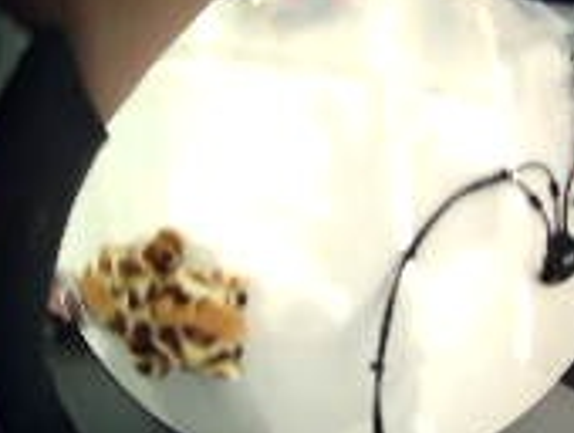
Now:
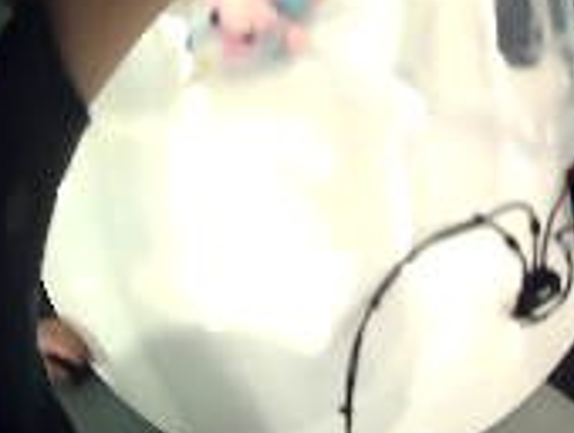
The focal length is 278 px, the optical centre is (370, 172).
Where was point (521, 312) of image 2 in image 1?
[549, 274]
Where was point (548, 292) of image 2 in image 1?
[572, 258]
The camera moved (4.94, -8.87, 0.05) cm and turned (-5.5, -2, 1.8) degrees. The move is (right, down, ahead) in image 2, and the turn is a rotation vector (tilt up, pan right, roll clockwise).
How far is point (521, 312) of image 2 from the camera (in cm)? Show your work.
Same point in image 1: (549, 274)
Lens distortion: too large to triangulate
Depth by eye ≈ 30.5 cm
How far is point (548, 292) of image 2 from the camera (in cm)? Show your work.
Same point in image 1: (572, 258)
Lens distortion: too large to triangulate
Depth by eye ≈ 29.8 cm
